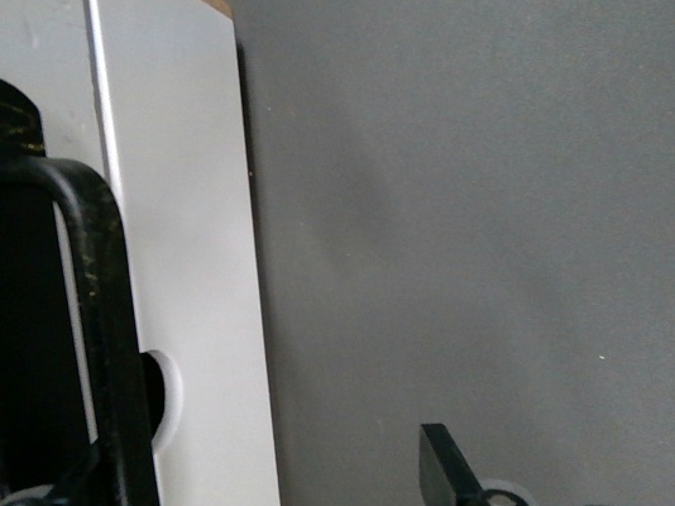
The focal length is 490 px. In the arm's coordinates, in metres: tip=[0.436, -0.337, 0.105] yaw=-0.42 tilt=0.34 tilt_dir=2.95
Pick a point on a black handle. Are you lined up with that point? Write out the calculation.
Black handle: at (91, 343)
Where the gripper would land: (359, 351)
Error right in the picture ≈ -0.030 m
Error up in the picture ≈ 0.051 m
Picture right, in the arm's axes = (cos(yaw), sin(yaw)) = (cos(-0.42), sin(-0.42)) = (0.913, -0.408)
Picture up, in the arm's axes = (-sin(yaw), cos(yaw)) = (0.408, 0.913)
Move = error right × picture right + error up × picture up = -0.030 × (0.913, -0.408) + 0.051 × (0.408, 0.913) = (-0.007, 0.059) m
Target = tip + move = (0.436, -0.337) + (-0.007, 0.059) = (0.429, -0.278) m
Distance to move = √((-0.007)² + 0.059²) = 0.059 m
Lined up (within 0.02 m)? 0.059 ≥ 0.02, so no
